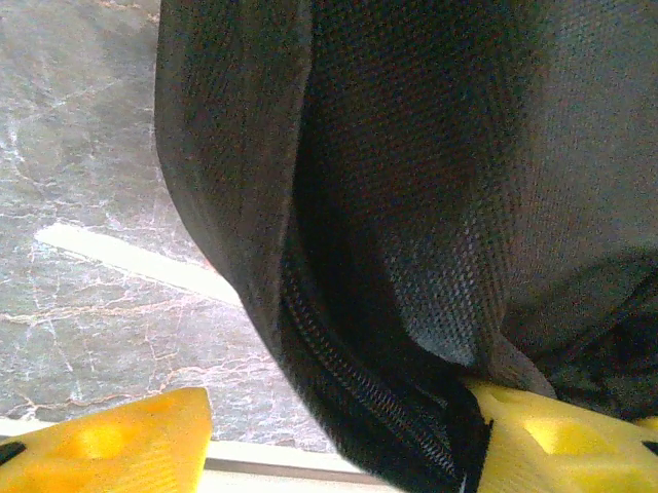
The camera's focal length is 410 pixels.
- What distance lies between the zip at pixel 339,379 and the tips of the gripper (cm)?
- About 1.4 centimetres
